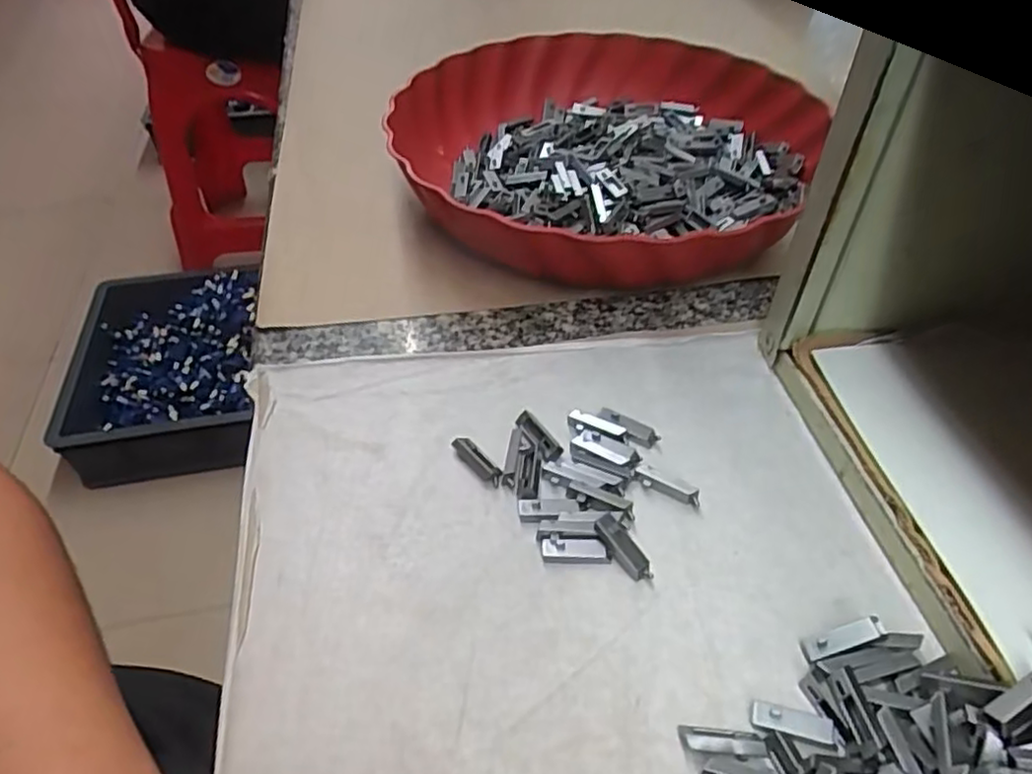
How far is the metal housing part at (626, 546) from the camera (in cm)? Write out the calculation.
Opposite edges: (603, 514), (649, 579)
Actual span ~ 2.8 cm
Span in pixels = sqrt((649 - 603)**2 + (579 - 514)**2) = 80 px
Focal length ~ 690 px
Distance = focal length * actual span / span in pixels = 690 * 2.8 / 80 = 24.1 cm
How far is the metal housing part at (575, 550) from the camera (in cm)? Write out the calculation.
Opposite edges: (540, 548), (607, 551)
Actual span ~ 2.4 cm
Span in pixels = sqrt((607 - 540)**2 + (551 - 548)**2) = 67 px
Distance = focal length * actual span / span in pixels = 690 * 2.4 / 67 = 24.7 cm
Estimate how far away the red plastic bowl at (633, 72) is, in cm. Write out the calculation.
Opposite edges: (383, 126), (830, 126)
Actual span ~ 26.4 cm
Span in pixels = 830 - 383 = 447 px
Distance = focal length * actual span / span in pixels = 690 * 26.4 / 447 = 40.8 cm
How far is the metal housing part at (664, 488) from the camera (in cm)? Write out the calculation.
Opposite edges: (634, 472), (699, 499)
Actual span ~ 2.8 cm
Span in pixels = sqrt((699 - 634)**2 + (499 - 472)**2) = 70 px
Distance = focal length * actual span / span in pixels = 690 * 2.8 / 70 = 27.6 cm
